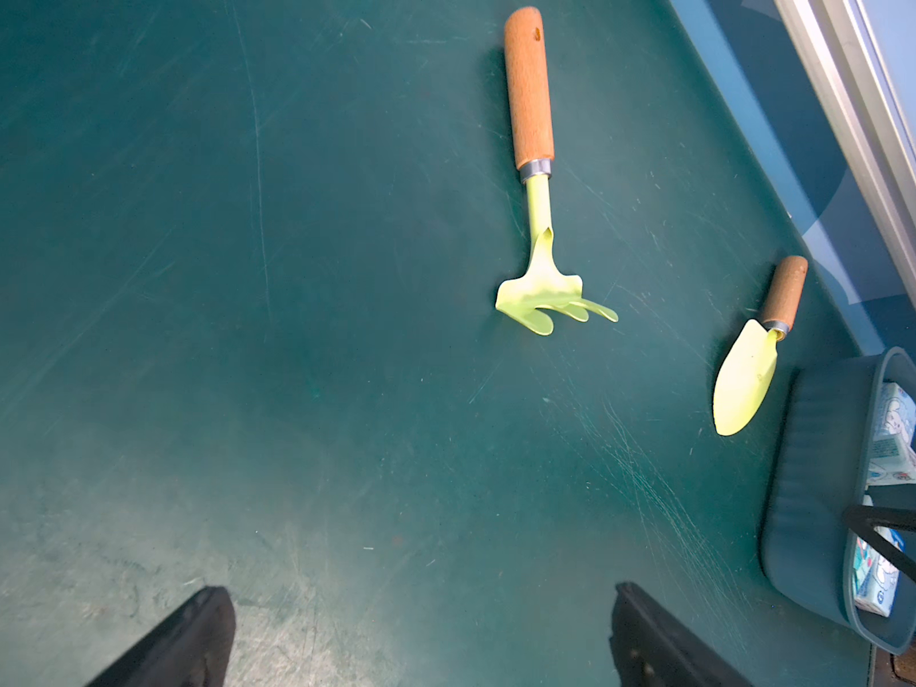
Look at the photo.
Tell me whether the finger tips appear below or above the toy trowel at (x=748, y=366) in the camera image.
below
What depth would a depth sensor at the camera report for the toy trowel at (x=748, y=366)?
about 33.0 cm
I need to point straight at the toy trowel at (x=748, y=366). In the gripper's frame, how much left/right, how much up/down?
right 27.9 cm, down 5.9 cm
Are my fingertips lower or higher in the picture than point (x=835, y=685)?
higher
